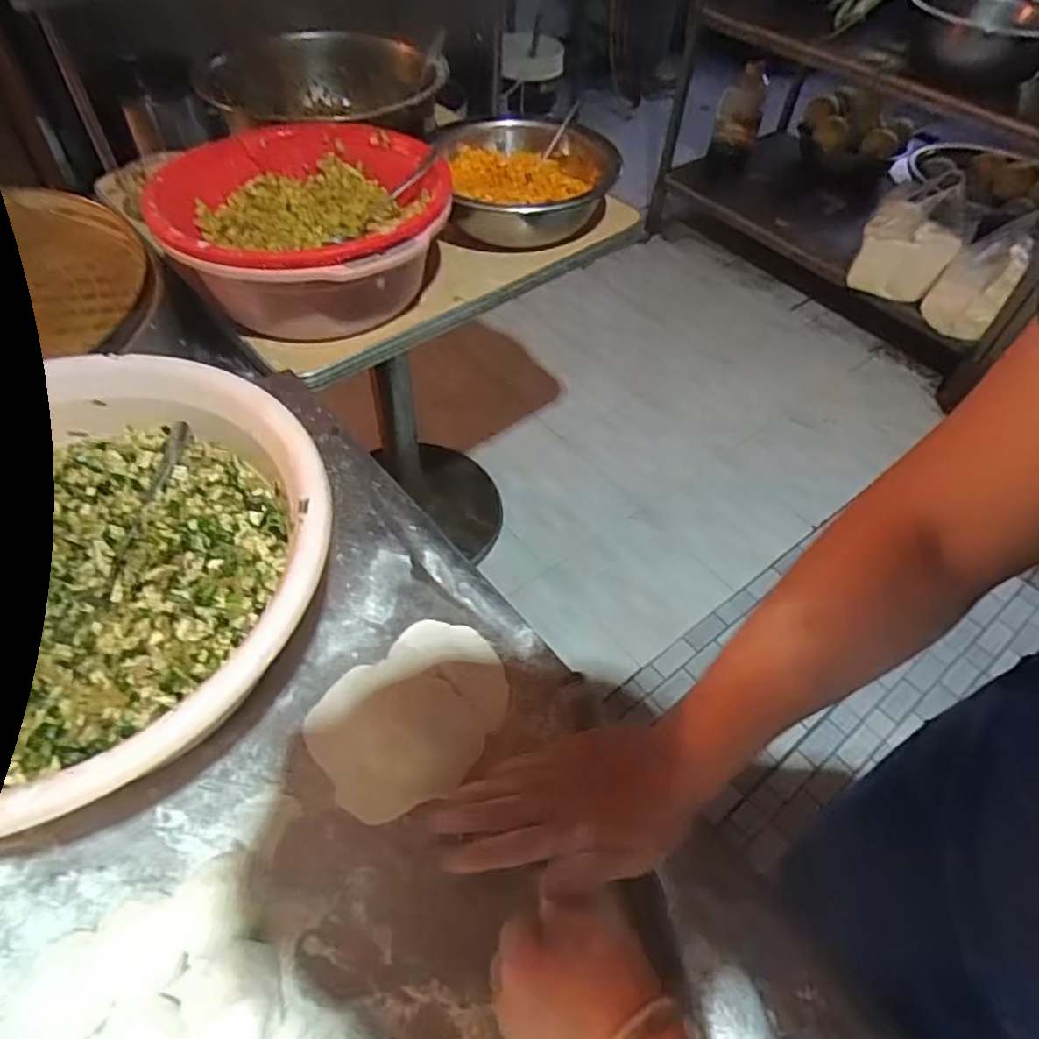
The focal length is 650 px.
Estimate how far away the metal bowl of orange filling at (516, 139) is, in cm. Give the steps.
Endpoints: (449, 164), (622, 164)
Real span: about 24.2 cm
Span in the image = 622 - 449 = 173 px
Depth = focal length * real span / span in the image = 650 * 24.2 / 173 = 90.9 cm
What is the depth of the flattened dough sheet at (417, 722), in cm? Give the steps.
Endpoints: (330, 783), (500, 658)
Real span: about 15.1 cm
Span in the image = sqrt((500 - 330)^2 + (783 - 658)^2) = 211 px
Depth = focal length * real span / span in the image = 650 * 15.1 / 211 = 46.5 cm
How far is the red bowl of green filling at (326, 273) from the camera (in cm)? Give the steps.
Endpoints: (140, 210), (451, 210)
Real span: about 35.9 cm
Span in the image = 451 - 140 = 311 px
Depth = focal length * real span / span in the image = 650 * 35.9 / 311 = 75.0 cm
